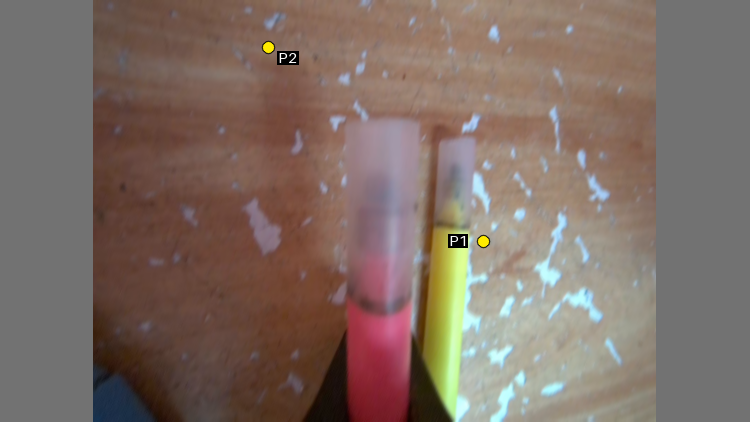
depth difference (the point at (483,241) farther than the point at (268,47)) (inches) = 1.1
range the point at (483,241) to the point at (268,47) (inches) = 4.8
